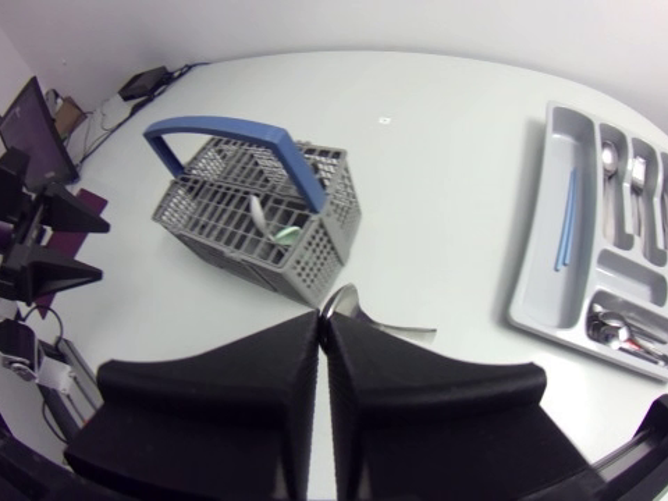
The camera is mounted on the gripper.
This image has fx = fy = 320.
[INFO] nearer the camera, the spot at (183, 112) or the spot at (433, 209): spot at (433, 209)
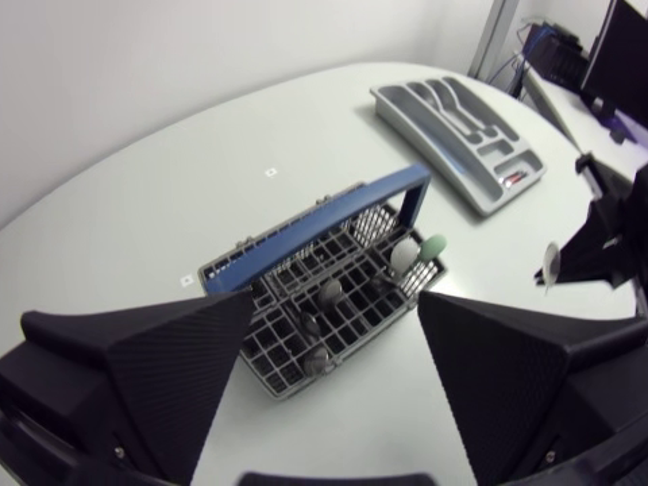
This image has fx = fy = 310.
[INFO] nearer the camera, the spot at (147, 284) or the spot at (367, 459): spot at (367, 459)
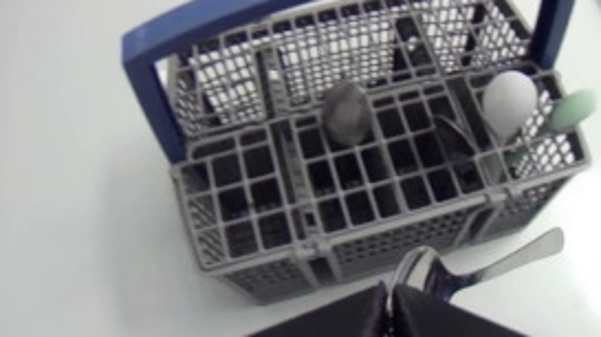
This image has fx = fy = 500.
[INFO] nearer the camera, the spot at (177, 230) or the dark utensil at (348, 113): dark utensil at (348, 113)
